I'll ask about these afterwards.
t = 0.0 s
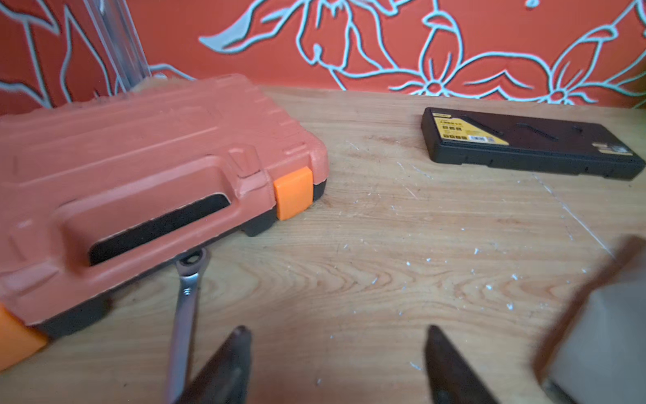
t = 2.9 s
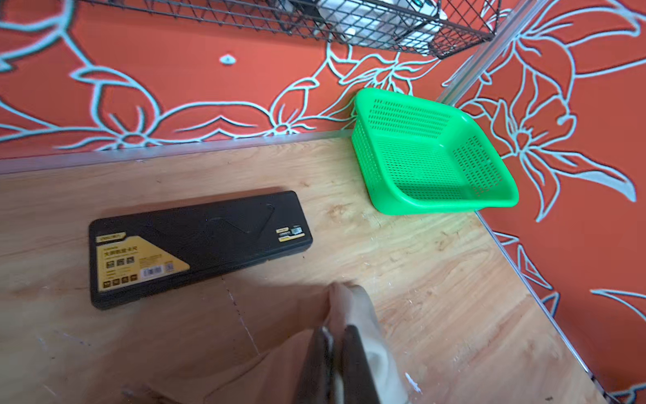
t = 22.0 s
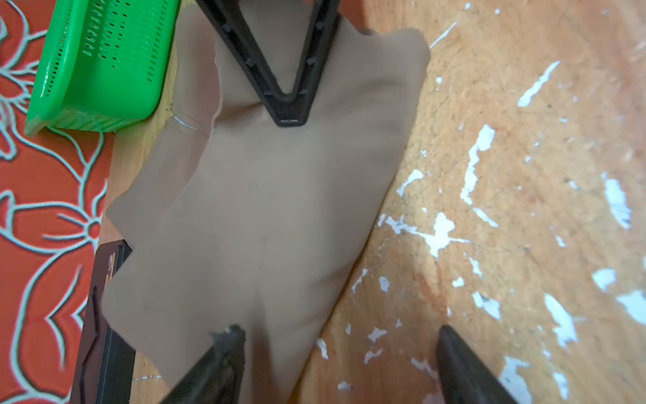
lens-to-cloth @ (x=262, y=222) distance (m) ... 0.134
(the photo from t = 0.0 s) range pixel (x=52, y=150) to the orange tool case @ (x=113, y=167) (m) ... 0.048
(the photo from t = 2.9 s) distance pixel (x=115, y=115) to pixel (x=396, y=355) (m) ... 0.480
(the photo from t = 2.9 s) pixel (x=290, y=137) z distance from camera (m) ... 0.534
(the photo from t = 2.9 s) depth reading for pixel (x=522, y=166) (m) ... 0.611
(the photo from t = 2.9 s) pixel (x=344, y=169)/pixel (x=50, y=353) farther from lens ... pixel (x=344, y=169)
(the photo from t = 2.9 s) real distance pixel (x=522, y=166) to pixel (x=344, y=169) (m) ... 0.432
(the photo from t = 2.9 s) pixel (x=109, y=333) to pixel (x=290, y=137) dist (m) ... 0.369
